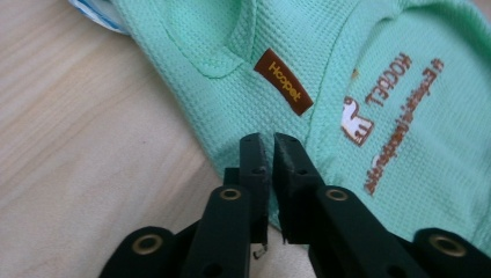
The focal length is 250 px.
Prompt: What's your best estimate of how long the brown label @ (271, 67) is? Use cm. Tell me briefly.
Response: Estimated 2.7 centimeters.

Prompt: Between the mint-green garment @ (387, 59) and the brown label @ (271, 67), what's closest to the camera? Tell me briefly.
Response: The brown label, it seems.

